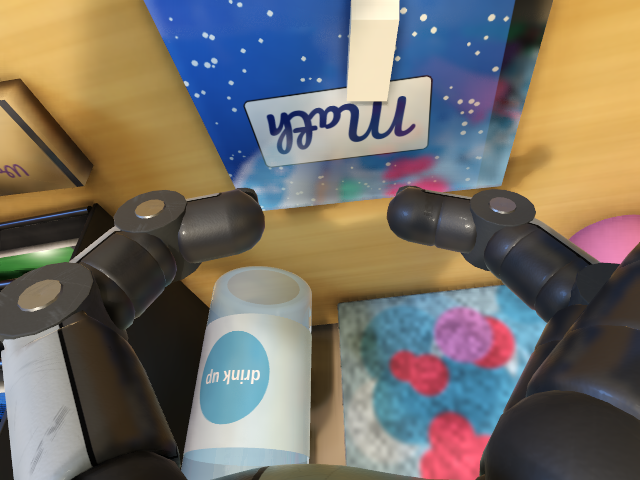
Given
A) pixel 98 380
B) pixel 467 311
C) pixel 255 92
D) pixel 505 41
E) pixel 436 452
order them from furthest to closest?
1. pixel 467 311
2. pixel 436 452
3. pixel 255 92
4. pixel 505 41
5. pixel 98 380

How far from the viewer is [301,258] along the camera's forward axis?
0.392 meters

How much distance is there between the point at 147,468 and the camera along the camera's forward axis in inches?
2.43

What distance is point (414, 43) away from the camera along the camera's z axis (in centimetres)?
21.0

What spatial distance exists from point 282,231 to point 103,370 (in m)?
0.285

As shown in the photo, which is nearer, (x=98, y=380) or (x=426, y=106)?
(x=98, y=380)

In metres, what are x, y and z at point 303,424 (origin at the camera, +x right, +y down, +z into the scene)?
(-0.014, 0.153, 0.341)

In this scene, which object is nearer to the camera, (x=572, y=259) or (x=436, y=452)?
(x=572, y=259)

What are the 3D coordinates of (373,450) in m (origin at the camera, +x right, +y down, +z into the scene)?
(0.050, 0.198, 0.385)

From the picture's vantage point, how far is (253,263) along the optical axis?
399mm

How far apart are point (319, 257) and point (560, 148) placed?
21.3 cm

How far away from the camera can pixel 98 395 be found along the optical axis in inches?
2.71

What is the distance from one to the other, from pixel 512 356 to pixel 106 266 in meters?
0.391

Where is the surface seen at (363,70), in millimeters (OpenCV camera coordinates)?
(22, -87, 210)

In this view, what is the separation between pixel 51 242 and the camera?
1.181 feet

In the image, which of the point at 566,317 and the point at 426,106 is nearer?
the point at 566,317

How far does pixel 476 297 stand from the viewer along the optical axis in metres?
0.424

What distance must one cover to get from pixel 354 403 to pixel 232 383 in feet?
0.453

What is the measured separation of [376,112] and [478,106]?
5.9cm

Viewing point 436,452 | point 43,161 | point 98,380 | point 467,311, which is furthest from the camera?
point 467,311

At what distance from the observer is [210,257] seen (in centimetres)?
11.6

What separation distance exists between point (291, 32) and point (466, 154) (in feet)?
0.451

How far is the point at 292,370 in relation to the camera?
0.352 meters
